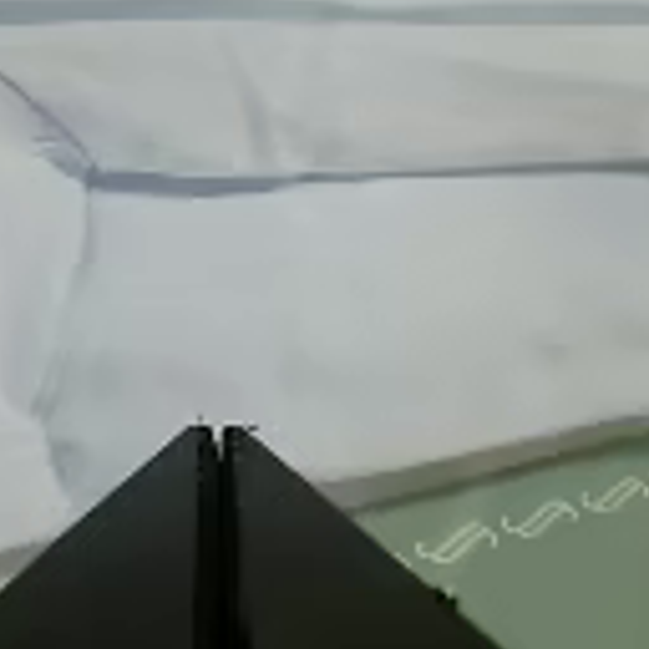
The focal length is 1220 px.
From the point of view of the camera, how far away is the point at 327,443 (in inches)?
13.08

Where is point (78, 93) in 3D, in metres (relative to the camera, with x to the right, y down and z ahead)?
(-0.059, -0.055, 0.287)

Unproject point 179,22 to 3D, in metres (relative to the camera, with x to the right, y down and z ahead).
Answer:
(-0.036, -0.076, 0.304)

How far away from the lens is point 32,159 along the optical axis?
0.281m

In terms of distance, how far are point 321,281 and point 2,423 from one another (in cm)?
9.7

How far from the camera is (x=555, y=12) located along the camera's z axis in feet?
1.263

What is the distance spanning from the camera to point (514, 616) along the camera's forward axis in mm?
373

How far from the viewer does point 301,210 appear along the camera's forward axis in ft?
1.072

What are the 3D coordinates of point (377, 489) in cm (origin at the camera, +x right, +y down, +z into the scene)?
(1.5, 4.6, 34.3)

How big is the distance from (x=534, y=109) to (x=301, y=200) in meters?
0.093

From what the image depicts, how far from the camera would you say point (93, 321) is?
290mm

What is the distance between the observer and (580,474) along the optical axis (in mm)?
391

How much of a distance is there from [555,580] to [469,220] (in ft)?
0.376

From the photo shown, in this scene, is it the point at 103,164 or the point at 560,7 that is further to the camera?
the point at 560,7

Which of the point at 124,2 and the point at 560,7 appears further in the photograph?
the point at 560,7

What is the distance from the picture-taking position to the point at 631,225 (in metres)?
0.406

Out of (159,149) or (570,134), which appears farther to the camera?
(570,134)

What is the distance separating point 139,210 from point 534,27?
151mm

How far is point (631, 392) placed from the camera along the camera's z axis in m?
0.405

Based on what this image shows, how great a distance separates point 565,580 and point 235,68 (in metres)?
0.189
